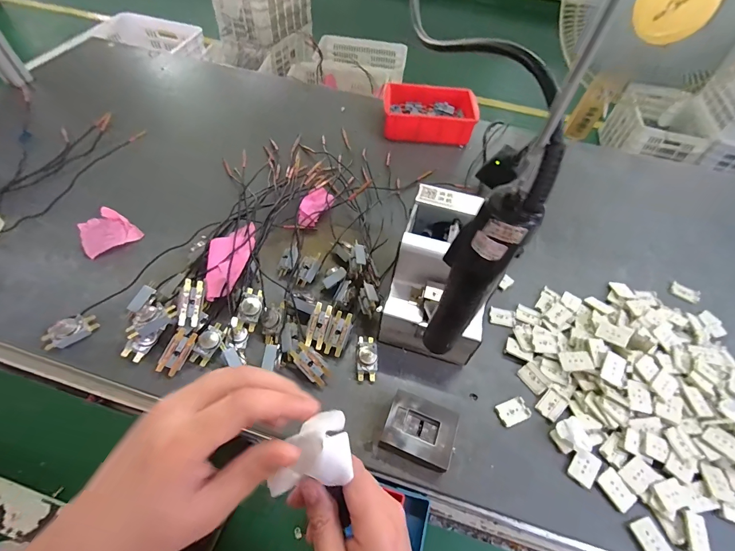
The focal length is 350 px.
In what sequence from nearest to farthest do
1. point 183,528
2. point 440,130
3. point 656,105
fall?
point 183,528 < point 440,130 < point 656,105

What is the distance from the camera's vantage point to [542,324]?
51.3 centimetres

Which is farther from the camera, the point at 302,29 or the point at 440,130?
the point at 302,29

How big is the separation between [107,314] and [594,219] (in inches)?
31.73

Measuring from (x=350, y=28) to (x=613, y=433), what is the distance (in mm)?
2461

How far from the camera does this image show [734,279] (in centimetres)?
56.0

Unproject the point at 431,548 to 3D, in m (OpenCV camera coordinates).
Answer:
(0.072, 0.309, 0.390)

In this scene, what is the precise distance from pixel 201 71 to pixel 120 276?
2.266ft

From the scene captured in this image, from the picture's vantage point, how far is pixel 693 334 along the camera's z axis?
495mm

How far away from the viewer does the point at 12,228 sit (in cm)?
54.4

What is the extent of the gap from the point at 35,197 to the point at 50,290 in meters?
0.21

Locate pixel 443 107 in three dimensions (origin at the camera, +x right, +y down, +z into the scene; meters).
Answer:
(0.175, -0.384, 0.801)

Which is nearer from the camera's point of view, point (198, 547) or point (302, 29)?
point (198, 547)

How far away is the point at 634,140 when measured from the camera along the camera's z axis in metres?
1.70

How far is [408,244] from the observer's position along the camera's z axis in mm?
414

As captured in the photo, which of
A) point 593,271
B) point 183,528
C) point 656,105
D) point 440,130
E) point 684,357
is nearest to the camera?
point 183,528

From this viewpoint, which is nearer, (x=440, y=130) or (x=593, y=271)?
(x=593, y=271)

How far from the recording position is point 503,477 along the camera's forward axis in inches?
15.66

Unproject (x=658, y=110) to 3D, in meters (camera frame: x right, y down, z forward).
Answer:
(1.556, -0.882, 1.877)

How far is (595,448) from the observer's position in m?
0.42

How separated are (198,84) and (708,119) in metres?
2.14

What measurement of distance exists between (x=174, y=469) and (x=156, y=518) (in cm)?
2.7

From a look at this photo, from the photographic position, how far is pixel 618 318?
51.4cm
